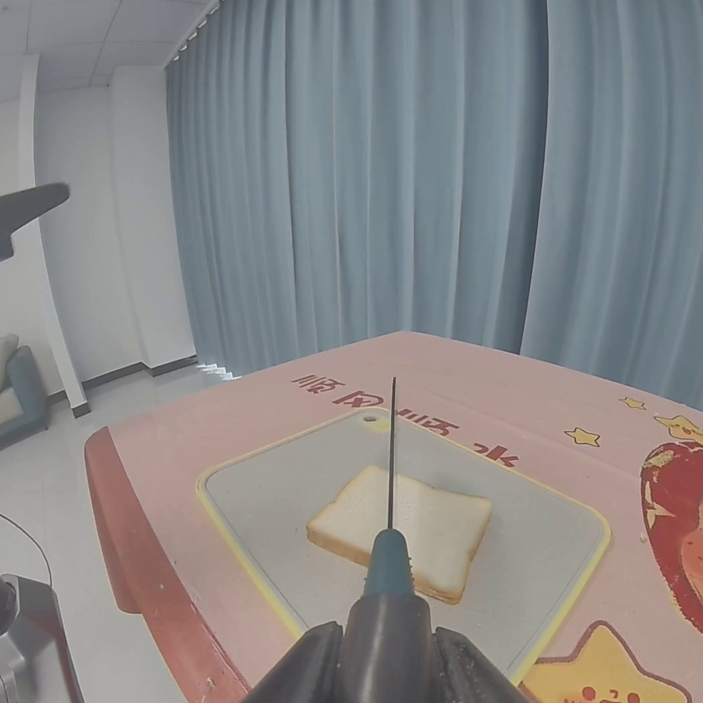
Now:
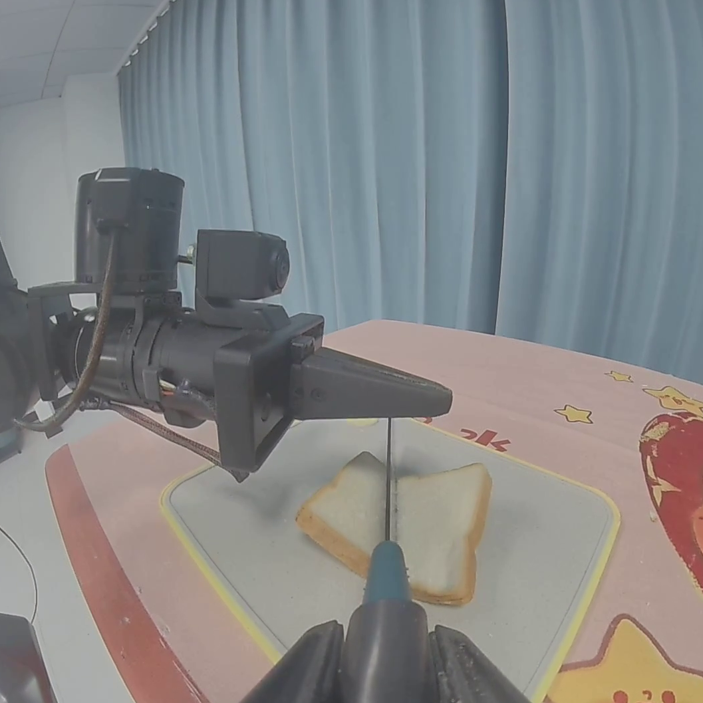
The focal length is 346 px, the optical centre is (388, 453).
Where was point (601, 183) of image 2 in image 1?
[633, 210]
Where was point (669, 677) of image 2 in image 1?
[637, 681]
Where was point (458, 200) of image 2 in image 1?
[492, 218]
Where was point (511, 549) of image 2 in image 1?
[506, 554]
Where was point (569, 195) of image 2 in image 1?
[601, 219]
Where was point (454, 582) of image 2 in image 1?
[453, 582]
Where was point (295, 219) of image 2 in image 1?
[333, 227]
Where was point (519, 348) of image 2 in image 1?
[538, 368]
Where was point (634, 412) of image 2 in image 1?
[641, 439]
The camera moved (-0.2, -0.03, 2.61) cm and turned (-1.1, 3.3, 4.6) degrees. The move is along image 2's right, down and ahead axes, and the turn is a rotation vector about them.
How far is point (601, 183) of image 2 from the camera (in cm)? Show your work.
Match in image 1: (633, 210)
Lens distortion: too large to triangulate
Depth by eye: about 63.5 cm
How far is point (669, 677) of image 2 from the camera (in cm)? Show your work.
Match in image 1: (637, 681)
Lens distortion: too large to triangulate
Depth by eye: about 10.7 cm
